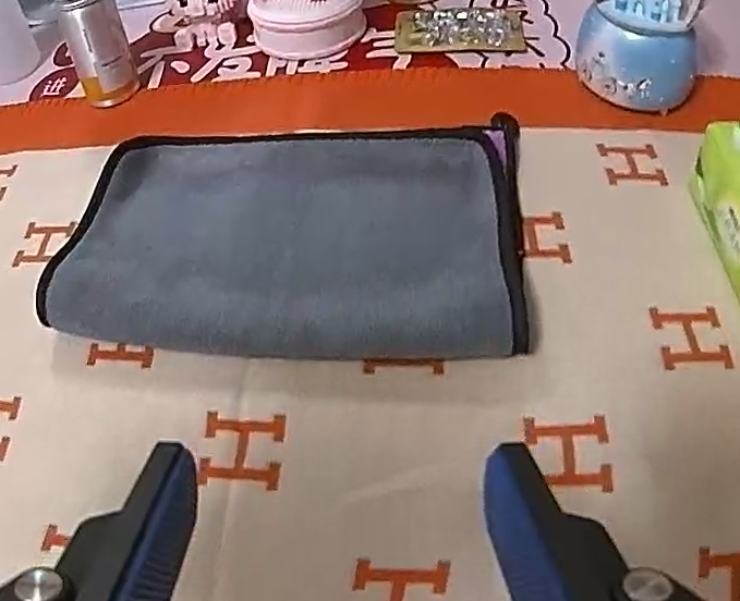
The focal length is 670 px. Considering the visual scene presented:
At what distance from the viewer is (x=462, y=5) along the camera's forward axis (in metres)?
0.604

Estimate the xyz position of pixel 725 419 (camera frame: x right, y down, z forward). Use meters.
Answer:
(0.201, 0.068, 0.336)

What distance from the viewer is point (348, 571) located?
310 mm

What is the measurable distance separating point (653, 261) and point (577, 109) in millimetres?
157

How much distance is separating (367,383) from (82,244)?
0.218 meters

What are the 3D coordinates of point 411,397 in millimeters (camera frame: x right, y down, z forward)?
(23, 53, 363)

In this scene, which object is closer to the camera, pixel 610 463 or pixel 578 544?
pixel 578 544

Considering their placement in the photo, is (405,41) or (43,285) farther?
(405,41)

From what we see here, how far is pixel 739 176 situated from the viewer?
0.362 m

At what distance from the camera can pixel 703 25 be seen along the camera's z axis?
56.8cm

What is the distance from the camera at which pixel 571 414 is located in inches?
13.75

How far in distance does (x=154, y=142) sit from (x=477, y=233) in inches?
10.19

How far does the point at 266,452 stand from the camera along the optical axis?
0.350 meters

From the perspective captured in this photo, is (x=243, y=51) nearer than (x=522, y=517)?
No

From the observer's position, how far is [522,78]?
0.523 meters

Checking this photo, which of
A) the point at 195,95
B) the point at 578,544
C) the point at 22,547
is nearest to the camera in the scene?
the point at 578,544

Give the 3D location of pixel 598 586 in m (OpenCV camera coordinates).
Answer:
(0.032, 0.040, 0.083)

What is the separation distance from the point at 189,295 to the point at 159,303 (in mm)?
19

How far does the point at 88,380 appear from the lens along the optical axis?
1.260 ft

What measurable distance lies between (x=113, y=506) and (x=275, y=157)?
0.874ft

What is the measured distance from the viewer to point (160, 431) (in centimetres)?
36.1

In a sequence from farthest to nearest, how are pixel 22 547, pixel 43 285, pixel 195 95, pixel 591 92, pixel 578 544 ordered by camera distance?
pixel 195 95, pixel 591 92, pixel 43 285, pixel 22 547, pixel 578 544

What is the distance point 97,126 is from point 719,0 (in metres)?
0.645
